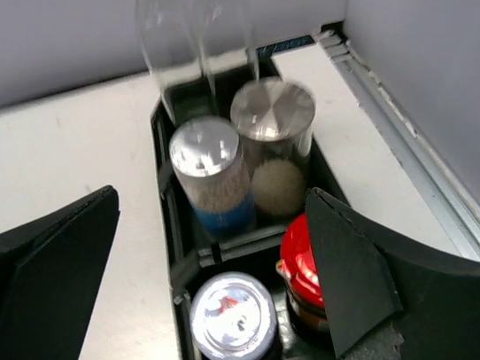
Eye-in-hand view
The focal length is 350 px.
[INFO] the silver-capped shaker at (274, 143) camera range: 27.1 cm.
[INFO] the metal rail at (403, 134) camera depth: 45.8 cm.
[INFO] fingertip advance needed to reach the blue-labelled shaker at (208, 171): 7.6 cm.
[INFO] gap fingertips the red-lidded dark jar at (304, 269): 10.1 cm.
[INFO] measured depth of the red-and-white-lidded jar at (233, 316): 23.7 cm.
[INFO] sideways move to the red-and-white-lidded jar at (233, 316): 1.1 cm to the right.
